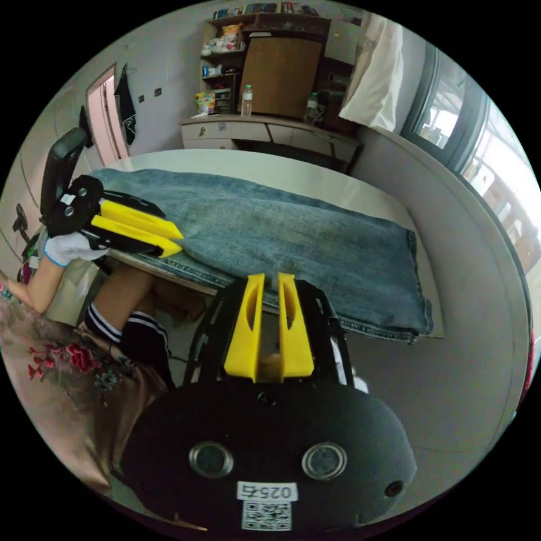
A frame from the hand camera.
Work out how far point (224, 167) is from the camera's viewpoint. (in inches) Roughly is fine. 15
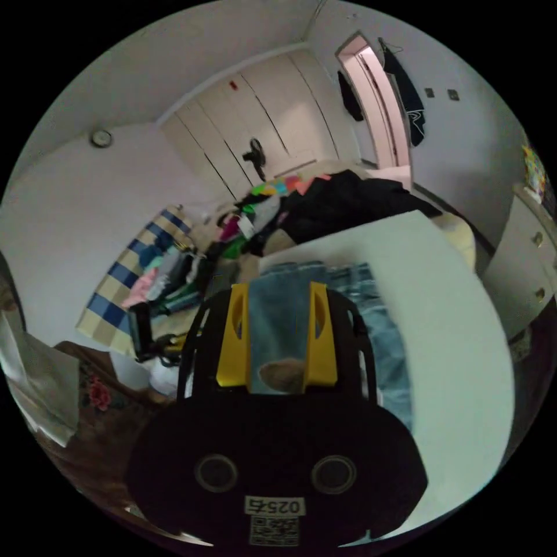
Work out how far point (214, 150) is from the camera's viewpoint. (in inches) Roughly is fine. 88
